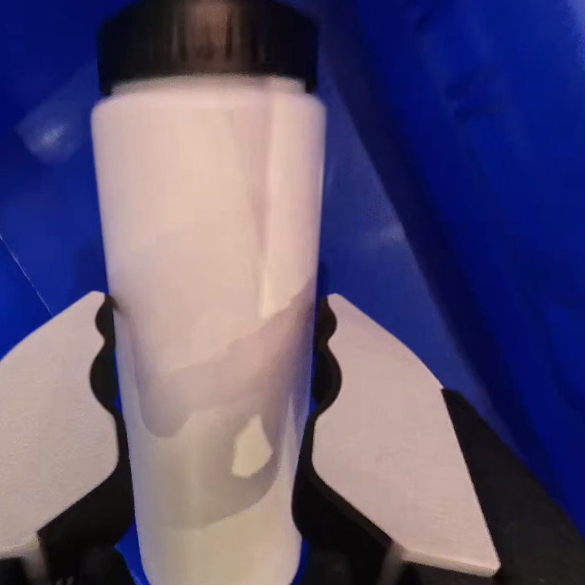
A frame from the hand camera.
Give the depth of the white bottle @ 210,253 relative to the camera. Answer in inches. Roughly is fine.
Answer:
roughly 4 inches
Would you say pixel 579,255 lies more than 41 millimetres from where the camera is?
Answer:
yes
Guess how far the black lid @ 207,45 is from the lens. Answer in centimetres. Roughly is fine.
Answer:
roughly 9 centimetres
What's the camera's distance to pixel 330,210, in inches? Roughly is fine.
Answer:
roughly 7 inches
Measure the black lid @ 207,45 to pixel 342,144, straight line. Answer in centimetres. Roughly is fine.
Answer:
roughly 9 centimetres
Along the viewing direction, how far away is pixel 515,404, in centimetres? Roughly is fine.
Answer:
roughly 20 centimetres
